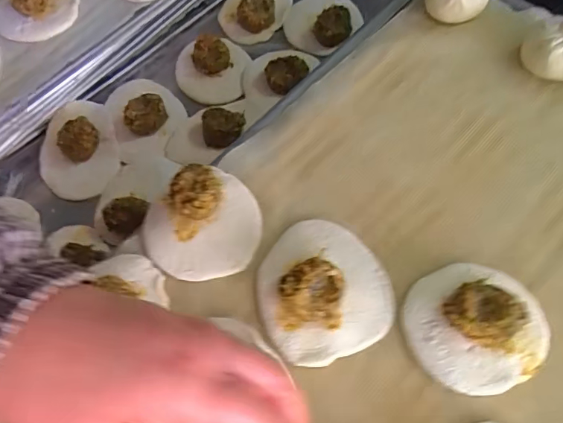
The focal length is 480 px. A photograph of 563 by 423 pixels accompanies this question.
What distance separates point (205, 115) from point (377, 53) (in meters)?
0.175

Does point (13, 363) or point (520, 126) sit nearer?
point (13, 363)

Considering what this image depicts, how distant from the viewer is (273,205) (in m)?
0.382

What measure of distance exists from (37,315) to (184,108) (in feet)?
1.233

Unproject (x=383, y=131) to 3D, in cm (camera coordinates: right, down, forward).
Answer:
(8.7, -6.8, 41.0)

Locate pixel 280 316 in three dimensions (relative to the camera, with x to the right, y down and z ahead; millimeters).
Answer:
(-1, 73, 332)

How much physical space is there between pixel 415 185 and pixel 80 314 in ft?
0.904

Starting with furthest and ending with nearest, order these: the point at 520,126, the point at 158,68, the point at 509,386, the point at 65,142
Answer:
1. the point at 158,68
2. the point at 65,142
3. the point at 520,126
4. the point at 509,386

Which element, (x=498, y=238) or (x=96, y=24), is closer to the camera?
(x=498, y=238)

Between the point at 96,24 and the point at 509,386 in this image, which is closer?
the point at 509,386

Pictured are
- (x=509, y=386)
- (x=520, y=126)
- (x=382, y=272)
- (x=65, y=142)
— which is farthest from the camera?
(x=65, y=142)

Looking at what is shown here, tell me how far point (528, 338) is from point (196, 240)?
240 mm

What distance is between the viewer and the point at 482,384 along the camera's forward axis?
30.7cm

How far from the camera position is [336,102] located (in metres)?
0.427

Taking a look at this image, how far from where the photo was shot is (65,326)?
176 millimetres

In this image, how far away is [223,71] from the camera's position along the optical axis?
53.2 centimetres

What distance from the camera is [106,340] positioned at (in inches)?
6.96

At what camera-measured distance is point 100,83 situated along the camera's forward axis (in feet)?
1.753

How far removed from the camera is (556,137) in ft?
1.289

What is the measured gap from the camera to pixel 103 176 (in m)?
0.487

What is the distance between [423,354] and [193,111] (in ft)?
1.135

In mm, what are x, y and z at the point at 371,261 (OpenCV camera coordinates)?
(66, 37, 352)

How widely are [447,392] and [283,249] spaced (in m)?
0.146
